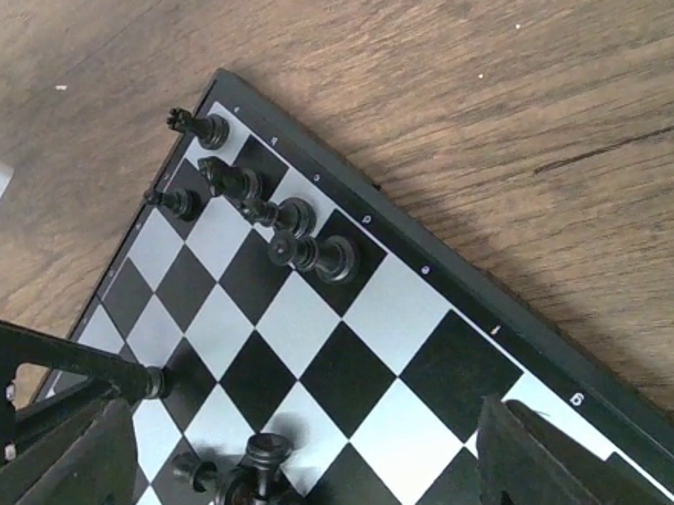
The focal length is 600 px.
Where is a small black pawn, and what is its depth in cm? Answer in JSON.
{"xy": [212, 129], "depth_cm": 28.3}
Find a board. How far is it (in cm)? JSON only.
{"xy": [376, 368], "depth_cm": 21.8}
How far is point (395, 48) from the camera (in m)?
0.257
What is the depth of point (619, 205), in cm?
19.3
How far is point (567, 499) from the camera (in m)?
0.068
